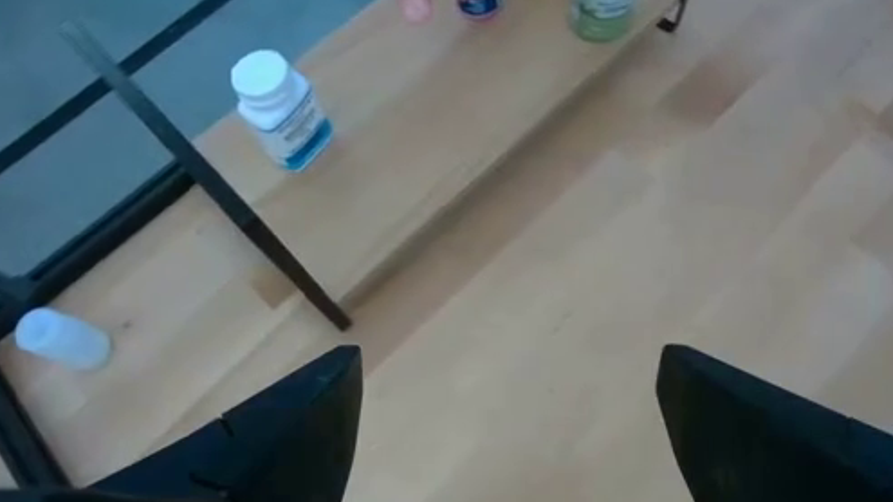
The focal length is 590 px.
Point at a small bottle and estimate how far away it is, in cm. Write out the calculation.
Pixel: (58, 338)
Endpoints: (19, 321), (108, 359)
Span in the image = √((108 - 19)² + (359 - 321)²) = 97 px
Physical span ≈ 6.8 cm
Distance from the camera = focal length × physical span / span in the image = 590 × 6.8 / 97 = 41.4 cm
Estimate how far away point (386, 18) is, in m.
0.508
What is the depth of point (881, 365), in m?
0.406
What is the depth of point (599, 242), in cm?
46.2
